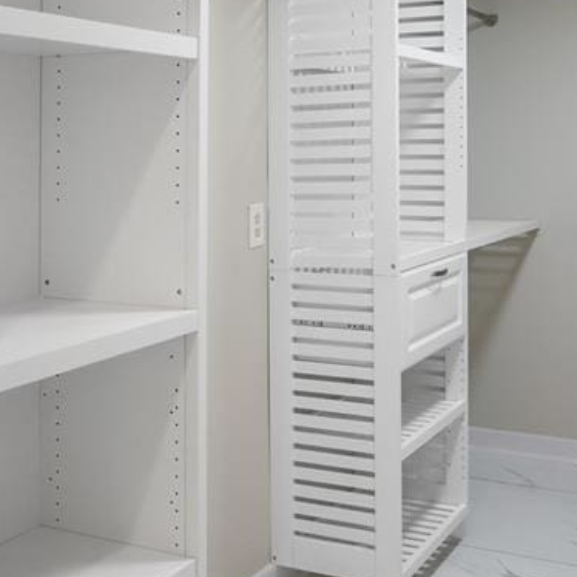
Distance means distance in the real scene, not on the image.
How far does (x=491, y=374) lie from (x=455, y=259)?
136 centimetres

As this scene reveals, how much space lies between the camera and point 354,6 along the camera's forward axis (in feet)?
8.44

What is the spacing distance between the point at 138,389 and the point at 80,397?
14 centimetres

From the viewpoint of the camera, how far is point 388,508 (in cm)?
265

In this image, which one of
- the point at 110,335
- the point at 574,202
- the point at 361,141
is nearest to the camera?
the point at 110,335

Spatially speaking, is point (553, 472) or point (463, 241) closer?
point (463, 241)

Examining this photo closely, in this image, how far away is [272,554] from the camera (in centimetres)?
284

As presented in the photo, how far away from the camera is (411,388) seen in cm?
324

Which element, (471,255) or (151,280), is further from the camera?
(471,255)

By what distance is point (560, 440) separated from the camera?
4.11 m

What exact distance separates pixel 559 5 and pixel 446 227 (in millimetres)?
1442

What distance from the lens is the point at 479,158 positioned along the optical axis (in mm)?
4194

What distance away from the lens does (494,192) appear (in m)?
4.17

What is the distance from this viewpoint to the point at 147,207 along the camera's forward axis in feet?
5.34

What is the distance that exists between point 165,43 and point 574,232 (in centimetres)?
289

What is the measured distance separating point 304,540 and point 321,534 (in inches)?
2.3

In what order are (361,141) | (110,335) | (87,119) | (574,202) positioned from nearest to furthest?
(110,335)
(87,119)
(361,141)
(574,202)

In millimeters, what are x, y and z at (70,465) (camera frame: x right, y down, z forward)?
(-396, 321, 1755)

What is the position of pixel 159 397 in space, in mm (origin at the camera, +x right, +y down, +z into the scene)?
(-220, 186, 1639)

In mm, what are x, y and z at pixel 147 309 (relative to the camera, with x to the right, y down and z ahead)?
(-240, 35, 1624)

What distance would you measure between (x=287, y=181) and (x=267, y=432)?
2.43 ft

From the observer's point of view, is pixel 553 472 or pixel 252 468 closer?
pixel 252 468

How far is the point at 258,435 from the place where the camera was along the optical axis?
2.76 metres
